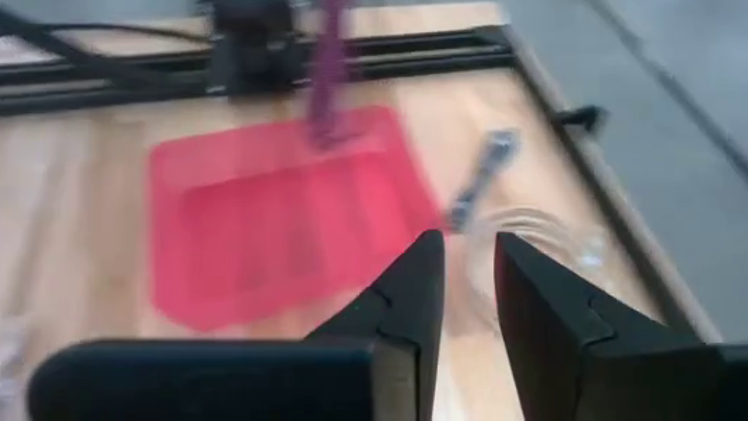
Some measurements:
To pick up the red tray located at (284, 218), how wide is it across (centimeters)? Answer: Edge to edge, the red tray located at (284, 218) spans 26.1 centimeters.
At what distance from the camera does the red tray located at (284, 218) appear (centimeters)? Answer: Along the camera's viewing axis, the red tray located at (284, 218) is 48.8 centimeters out.
